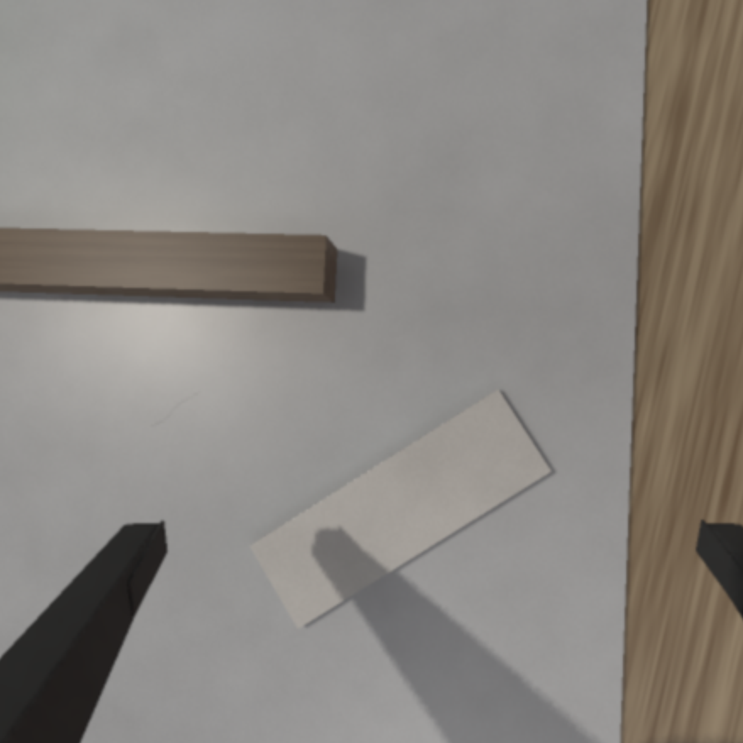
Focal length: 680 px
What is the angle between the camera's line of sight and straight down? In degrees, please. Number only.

8

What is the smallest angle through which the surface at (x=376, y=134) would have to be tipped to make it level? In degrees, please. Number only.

0

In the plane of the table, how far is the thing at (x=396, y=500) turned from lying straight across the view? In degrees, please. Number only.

32

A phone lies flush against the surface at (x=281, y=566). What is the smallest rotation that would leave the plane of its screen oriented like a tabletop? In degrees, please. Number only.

0

